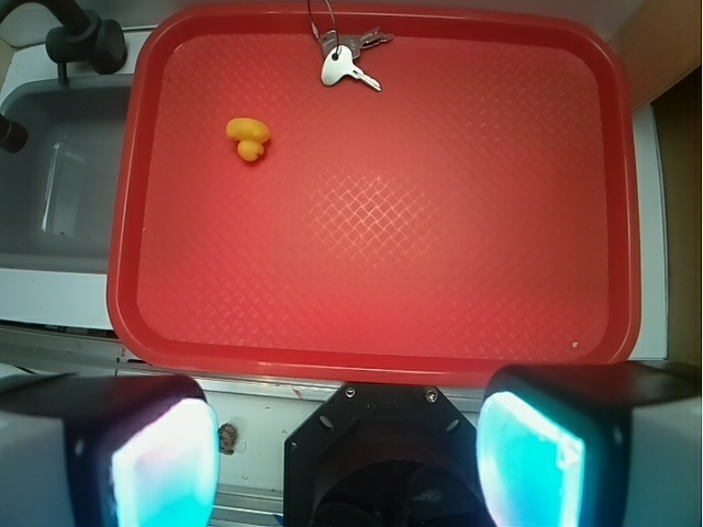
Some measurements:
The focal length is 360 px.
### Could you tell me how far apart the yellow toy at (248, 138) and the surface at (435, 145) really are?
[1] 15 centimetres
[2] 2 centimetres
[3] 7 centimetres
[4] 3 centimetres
[1] 15 centimetres

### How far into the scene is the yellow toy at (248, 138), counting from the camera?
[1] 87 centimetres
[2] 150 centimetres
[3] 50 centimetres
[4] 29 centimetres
[4] 29 centimetres

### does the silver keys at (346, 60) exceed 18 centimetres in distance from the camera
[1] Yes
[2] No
[1] Yes

